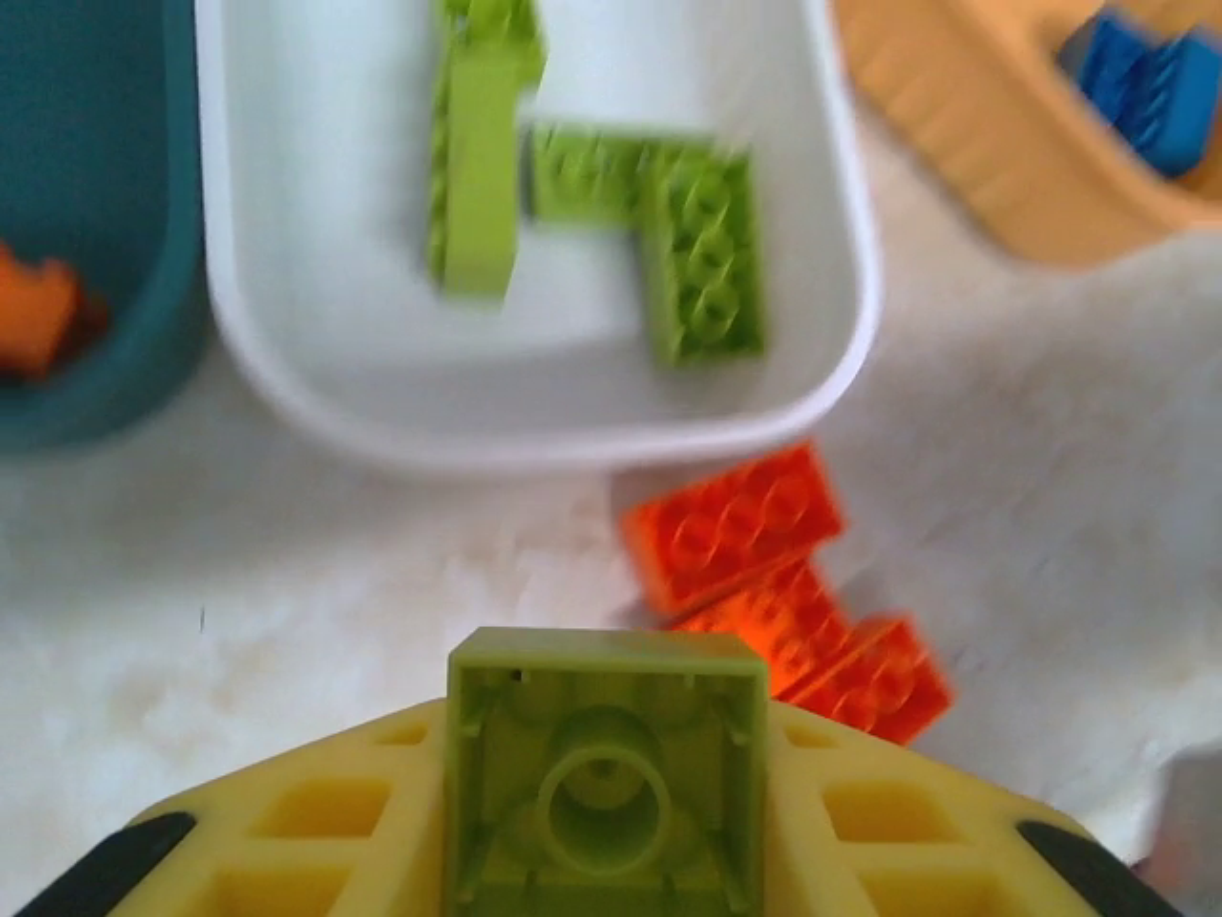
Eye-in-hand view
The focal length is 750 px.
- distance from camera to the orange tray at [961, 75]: 9.8 inches
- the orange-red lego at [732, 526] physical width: 1.2 inches
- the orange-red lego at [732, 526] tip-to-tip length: 2.5 inches
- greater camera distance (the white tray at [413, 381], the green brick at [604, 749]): the white tray
